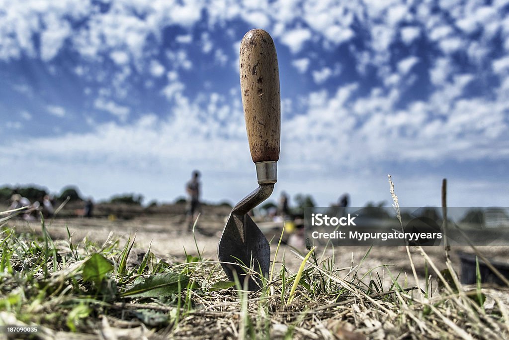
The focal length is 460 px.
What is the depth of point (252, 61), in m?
0.40
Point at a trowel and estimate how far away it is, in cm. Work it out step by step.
Pixel: (264, 154)
Endpoints: (248, 288), (264, 31)
Size in pixels = sqrt((264 - 248)^2 + (288 - 31)^2) = 257 px
Physical size: about 22.7 cm
Depth = focal length * physical size / size in pixels = 460 * 22.7 / 257 = 40.6 cm
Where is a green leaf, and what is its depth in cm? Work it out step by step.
Pixel: (158, 285)
Endpoints: (122, 294), (189, 279)
Size in pixels = sqrt((189 - 122)^2 + (294 - 279)^2) = 69 px
Physical size: about 5.1 cm
Depth = focal length * physical size / size in pixels = 460 * 5.1 / 69 = 34.0 cm
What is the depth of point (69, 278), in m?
0.31
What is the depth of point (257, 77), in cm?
39.4
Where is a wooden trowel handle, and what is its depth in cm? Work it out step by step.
Pixel: (261, 94)
Endpoints: (256, 29), (265, 161)
Size in pixels = sqrt((265 - 256)^2 + (161 - 29)^2) = 132 px
Physical size: about 11.5 cm
Depth = focal length * physical size / size in pixels = 460 * 11.5 / 132 = 40.1 cm
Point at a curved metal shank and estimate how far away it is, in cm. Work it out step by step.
Pixel: (253, 199)
Endpoints: (232, 213), (273, 184)
Size in pixels = sqrt((273 - 232)^2 + (213 - 184)^2) = 50 px
Physical size: about 4.6 cm
Depth = focal length * physical size / size in pixels = 460 * 4.6 / 50 = 42.3 cm
